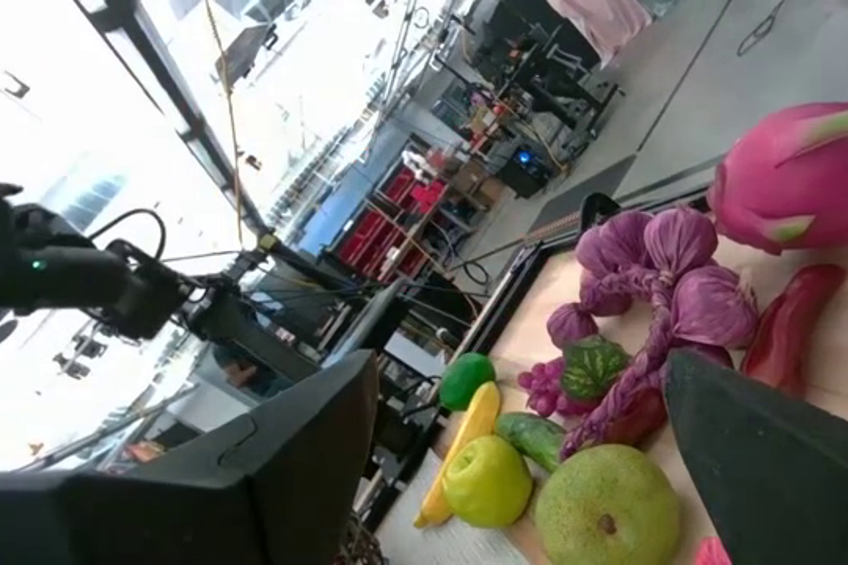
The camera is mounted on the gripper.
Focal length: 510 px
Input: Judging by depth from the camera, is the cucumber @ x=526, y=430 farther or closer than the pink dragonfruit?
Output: Farther.
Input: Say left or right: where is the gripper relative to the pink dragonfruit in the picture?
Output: Left.
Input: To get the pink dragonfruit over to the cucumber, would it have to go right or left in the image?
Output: Left.
